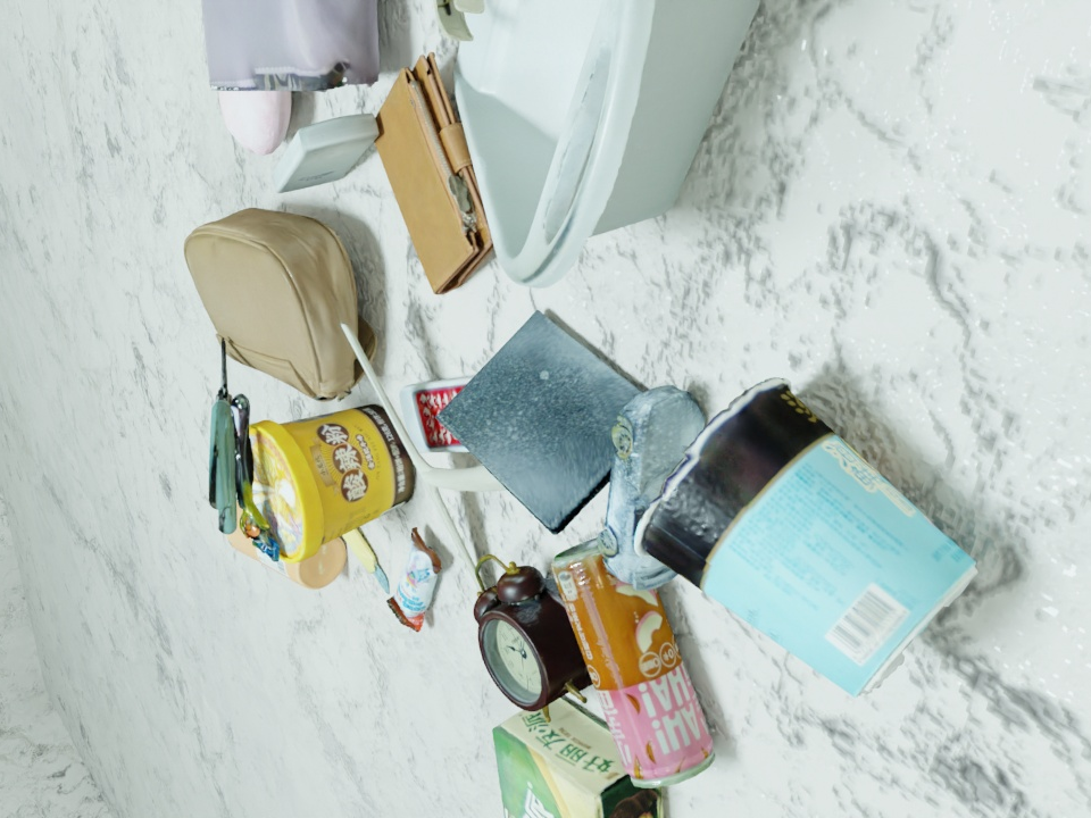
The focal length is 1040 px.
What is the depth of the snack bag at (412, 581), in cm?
89.0
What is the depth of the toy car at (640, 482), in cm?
58.6
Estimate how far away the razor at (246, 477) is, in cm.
83.4
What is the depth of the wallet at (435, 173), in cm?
69.4
